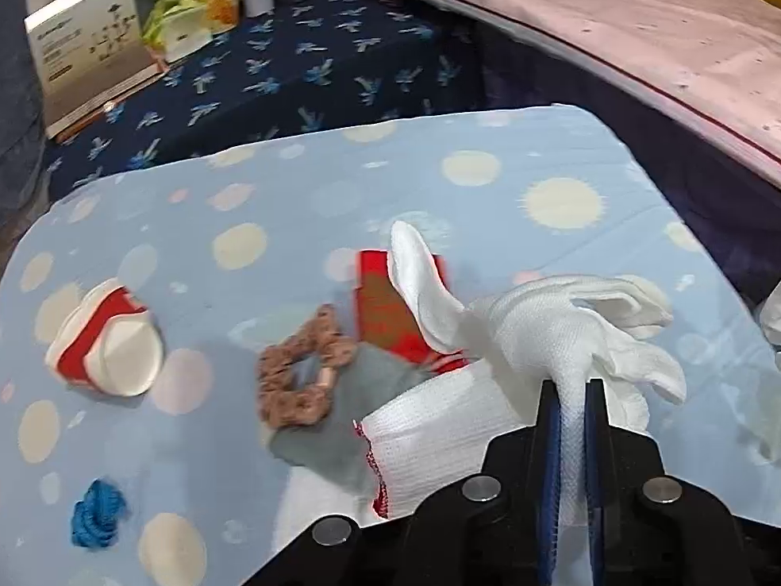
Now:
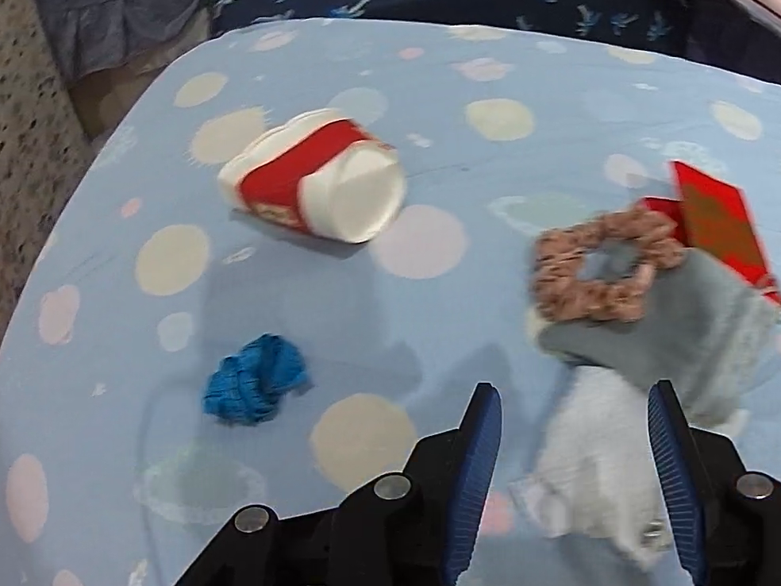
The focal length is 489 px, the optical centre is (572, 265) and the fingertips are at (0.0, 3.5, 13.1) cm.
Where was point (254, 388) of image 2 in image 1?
[92, 523]
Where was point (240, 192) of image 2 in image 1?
[59, 372]
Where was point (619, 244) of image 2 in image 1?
[313, 350]
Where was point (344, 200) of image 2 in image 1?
[115, 367]
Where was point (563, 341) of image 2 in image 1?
[278, 447]
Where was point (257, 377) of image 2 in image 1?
[93, 514]
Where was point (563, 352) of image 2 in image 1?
[280, 456]
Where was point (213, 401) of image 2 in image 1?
[75, 537]
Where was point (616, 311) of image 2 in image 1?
[297, 418]
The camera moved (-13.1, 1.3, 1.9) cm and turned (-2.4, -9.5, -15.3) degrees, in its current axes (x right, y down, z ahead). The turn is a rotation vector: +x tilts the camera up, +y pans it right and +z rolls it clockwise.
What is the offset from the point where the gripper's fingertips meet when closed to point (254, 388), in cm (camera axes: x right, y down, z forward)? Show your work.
Same point in image 1: (92, 523)
Lens distortion: too large to triangulate
Estimated depth ≈ 16.2 cm
Right of the camera ≈ -12.8 cm
Down from the camera ≈ 4.9 cm
Offset = (right, down, depth) - fingertips = (-12.8, 4.9, 16.2) - (0.0, 3.5, 13.1) = (-12.8, 1.4, 3.1) cm
Is that point where the fingertips would close? no
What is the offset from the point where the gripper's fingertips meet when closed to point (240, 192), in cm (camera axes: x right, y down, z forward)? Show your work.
Same point in image 1: (59, 372)
Lens distortion: too large to triangulate
Estimated depth ≈ 20.8 cm
Right of the camera ≈ -17.2 cm
Down from the camera ≈ -3.8 cm
Offset = (right, down, depth) - fingertips = (-17.2, -3.8, 20.8) - (0.0, 3.5, 13.1) = (-17.2, -7.3, 7.7) cm
Is that point where the fingertips would close? no
